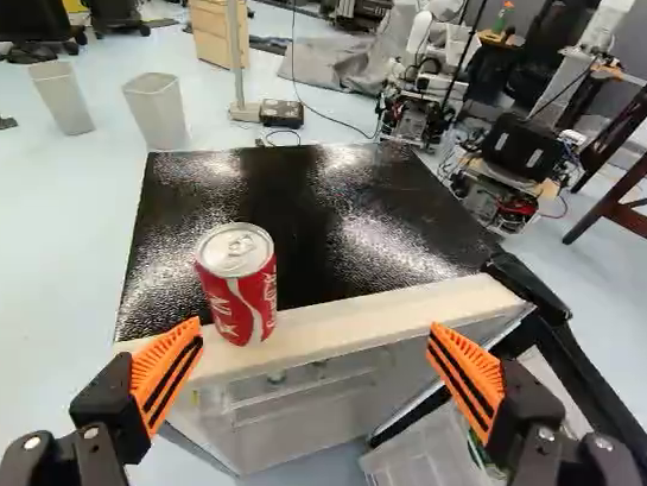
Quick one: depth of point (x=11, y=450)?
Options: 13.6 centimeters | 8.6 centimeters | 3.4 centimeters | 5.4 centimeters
8.6 centimeters
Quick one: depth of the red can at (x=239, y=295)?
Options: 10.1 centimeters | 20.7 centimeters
20.7 centimeters
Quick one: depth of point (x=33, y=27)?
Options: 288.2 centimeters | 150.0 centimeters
288.2 centimeters
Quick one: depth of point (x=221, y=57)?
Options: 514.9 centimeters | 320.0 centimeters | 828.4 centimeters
320.0 centimeters
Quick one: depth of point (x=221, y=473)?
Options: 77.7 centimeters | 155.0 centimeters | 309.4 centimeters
77.7 centimeters
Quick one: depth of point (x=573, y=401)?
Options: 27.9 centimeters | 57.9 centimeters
27.9 centimeters
